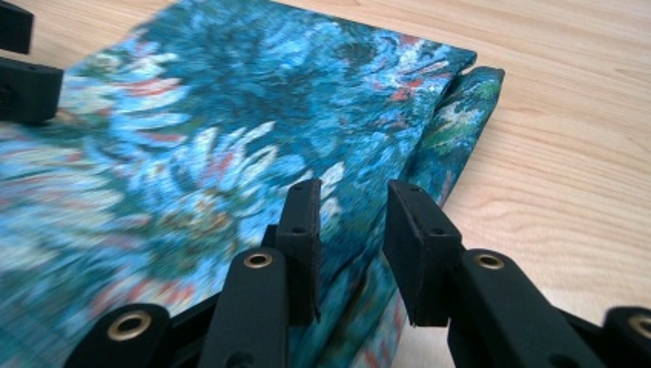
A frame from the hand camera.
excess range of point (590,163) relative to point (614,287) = 3.5 cm
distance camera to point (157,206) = 13.7 cm
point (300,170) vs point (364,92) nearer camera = Point (300,170)
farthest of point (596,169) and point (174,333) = Point (596,169)
